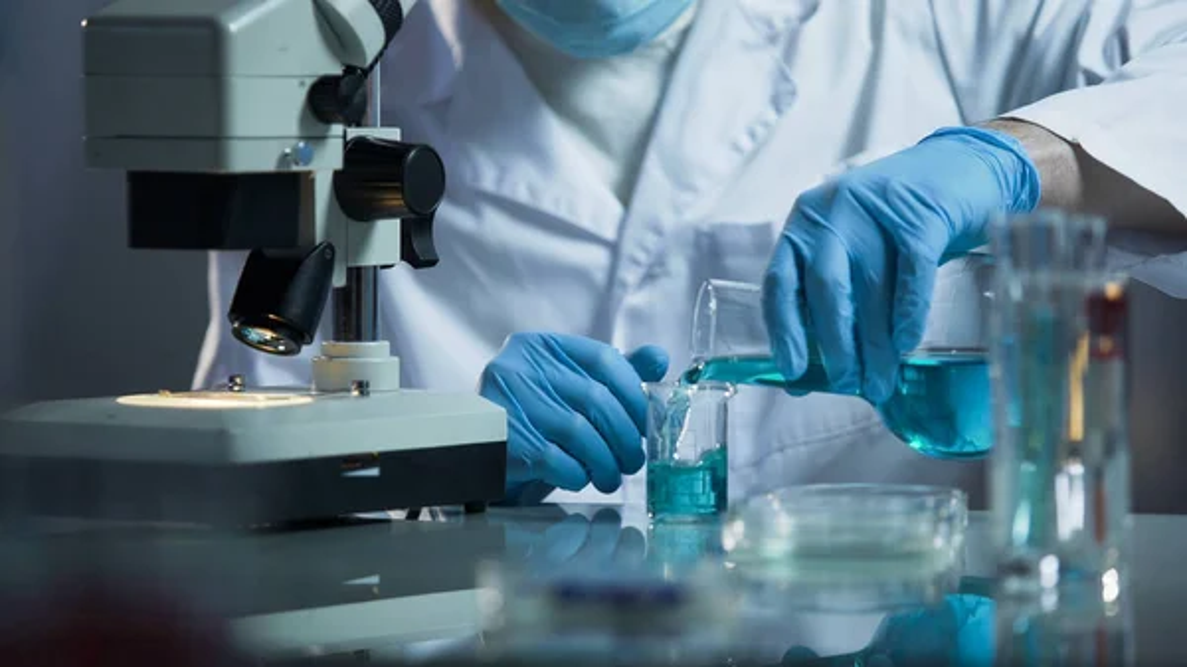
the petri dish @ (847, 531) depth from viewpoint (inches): 38.9
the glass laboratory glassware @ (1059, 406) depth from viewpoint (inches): 36.8
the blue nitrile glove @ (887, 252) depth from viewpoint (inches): 50.0
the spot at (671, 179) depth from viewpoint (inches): 67.7
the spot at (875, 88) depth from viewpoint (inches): 68.8
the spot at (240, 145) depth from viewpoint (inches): 43.2
